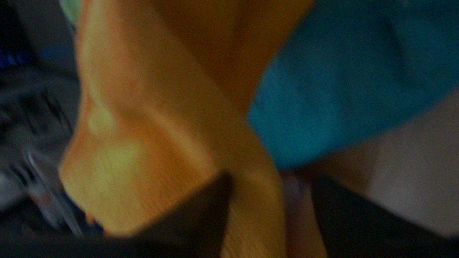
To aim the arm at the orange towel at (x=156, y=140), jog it 0.052 m to the left and 0.018 m up.
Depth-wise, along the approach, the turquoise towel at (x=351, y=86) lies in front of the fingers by 0.034 m.
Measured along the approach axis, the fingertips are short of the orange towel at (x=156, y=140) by 0.008 m.
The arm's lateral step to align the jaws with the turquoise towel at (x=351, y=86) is 0.041 m to the right.
